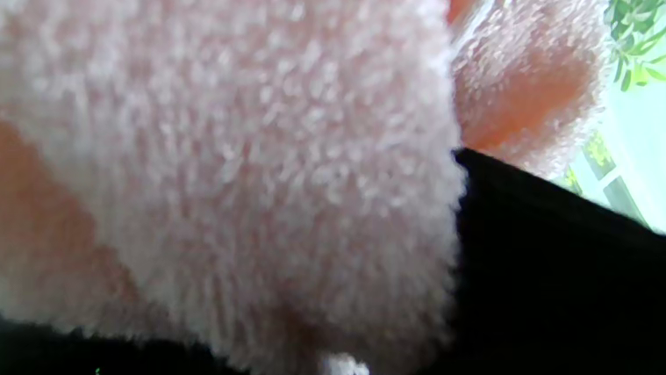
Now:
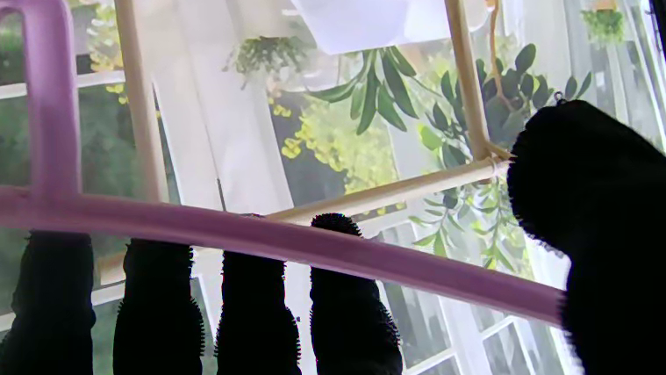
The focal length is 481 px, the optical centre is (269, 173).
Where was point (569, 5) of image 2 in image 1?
out of view
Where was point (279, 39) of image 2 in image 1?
out of view
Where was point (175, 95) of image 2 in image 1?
hidden
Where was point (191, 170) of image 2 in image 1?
hidden
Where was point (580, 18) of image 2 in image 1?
out of view
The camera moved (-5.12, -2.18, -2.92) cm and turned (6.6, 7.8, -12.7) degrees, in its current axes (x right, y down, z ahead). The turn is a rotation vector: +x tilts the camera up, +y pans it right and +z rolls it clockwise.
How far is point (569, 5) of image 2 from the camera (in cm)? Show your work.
Match in image 1: out of view, so can't triangulate
Depth by eye ≈ 73.5 cm
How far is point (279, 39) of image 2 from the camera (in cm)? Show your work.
Match in image 1: out of view, so can't triangulate
Depth by eye ≈ 58.7 cm
